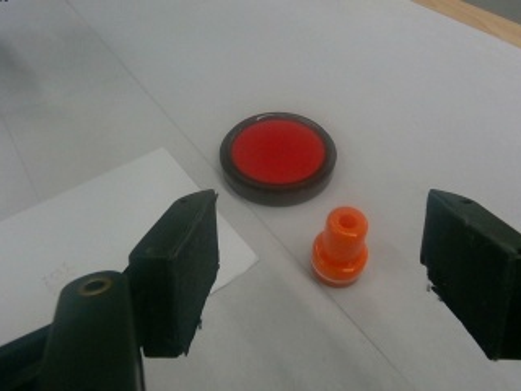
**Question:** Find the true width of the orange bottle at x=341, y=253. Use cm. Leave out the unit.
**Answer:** 2.5

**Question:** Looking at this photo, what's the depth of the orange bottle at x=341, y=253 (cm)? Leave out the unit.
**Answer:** 15.4

